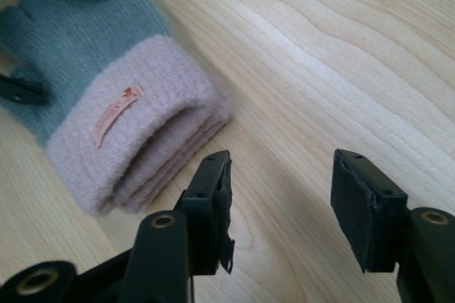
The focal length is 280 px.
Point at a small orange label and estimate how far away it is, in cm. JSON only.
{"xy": [133, 91], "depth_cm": 11.9}
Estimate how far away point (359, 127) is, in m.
0.14
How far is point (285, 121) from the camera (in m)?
0.15
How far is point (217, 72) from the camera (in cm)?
15.9
